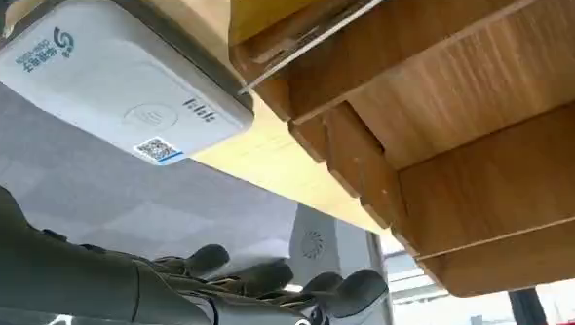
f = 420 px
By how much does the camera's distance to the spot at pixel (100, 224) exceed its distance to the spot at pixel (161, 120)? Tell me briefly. Close to 2.05 m.
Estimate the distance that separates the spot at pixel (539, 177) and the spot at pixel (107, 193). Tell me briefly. Straight line: 2.05 m.
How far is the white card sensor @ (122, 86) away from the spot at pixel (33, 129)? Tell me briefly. About 1.54 m, straight-line.
